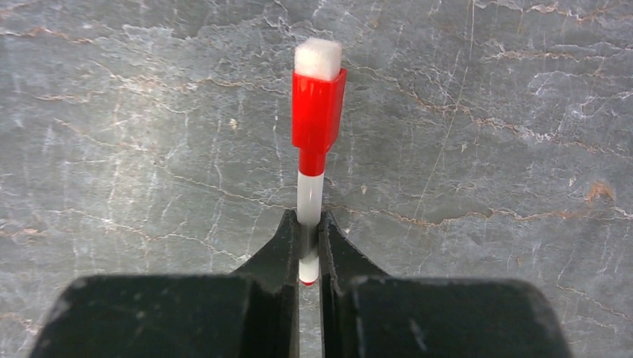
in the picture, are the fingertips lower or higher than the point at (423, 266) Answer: higher
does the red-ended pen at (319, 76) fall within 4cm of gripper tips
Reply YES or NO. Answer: NO
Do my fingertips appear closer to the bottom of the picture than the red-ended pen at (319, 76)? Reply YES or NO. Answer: YES
